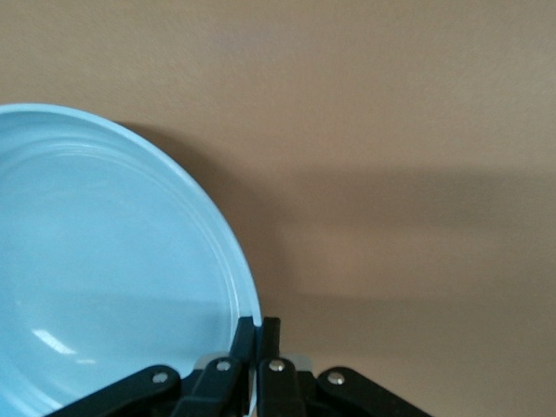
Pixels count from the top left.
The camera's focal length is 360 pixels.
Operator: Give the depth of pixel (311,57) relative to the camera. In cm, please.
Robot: 16.6
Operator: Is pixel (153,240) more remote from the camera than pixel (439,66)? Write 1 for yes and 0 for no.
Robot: 1
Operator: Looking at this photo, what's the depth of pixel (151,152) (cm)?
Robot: 15.8
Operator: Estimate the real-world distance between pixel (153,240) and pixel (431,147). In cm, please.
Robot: 14.8
